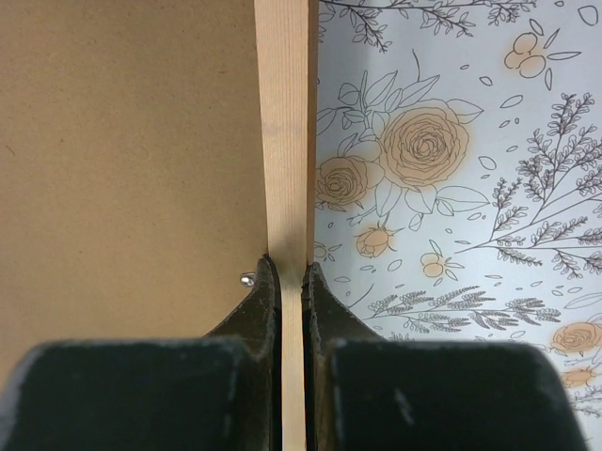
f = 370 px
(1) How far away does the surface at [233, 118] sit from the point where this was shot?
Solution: 129 mm from the camera.
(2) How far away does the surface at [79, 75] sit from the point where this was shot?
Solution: 126 mm from the camera.
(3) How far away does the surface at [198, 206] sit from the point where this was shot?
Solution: 147 mm from the camera.
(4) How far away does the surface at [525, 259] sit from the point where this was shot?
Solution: 194 mm from the camera.
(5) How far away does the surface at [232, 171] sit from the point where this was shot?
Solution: 139 mm from the camera.
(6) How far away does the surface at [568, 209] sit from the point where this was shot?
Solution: 177 mm from the camera.
